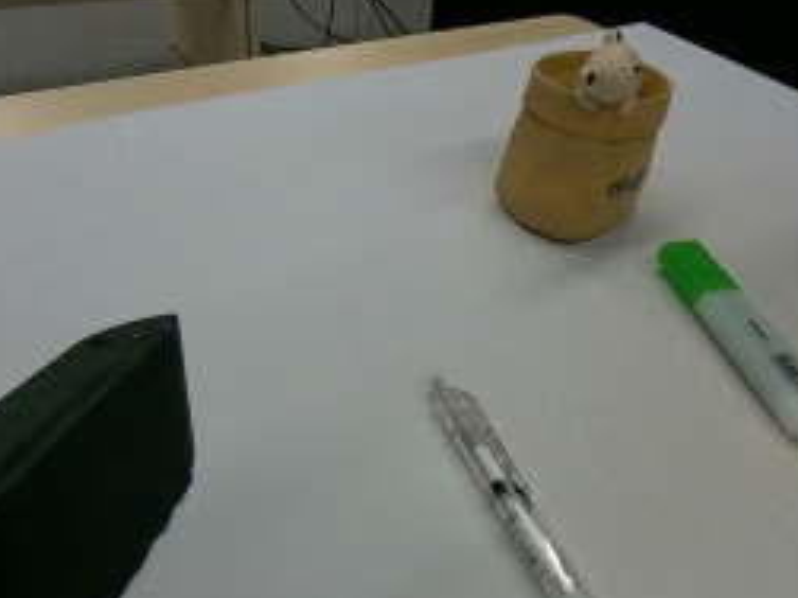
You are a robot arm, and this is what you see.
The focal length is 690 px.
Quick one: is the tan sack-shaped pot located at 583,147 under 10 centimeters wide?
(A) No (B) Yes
B
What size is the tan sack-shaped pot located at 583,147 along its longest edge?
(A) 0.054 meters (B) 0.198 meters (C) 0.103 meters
C
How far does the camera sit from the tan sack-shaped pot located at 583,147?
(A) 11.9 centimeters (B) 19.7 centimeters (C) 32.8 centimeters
C
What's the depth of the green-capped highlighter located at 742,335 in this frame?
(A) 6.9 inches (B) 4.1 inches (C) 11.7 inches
C
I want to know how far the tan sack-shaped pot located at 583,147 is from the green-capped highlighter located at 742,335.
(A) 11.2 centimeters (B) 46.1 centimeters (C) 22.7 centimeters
A
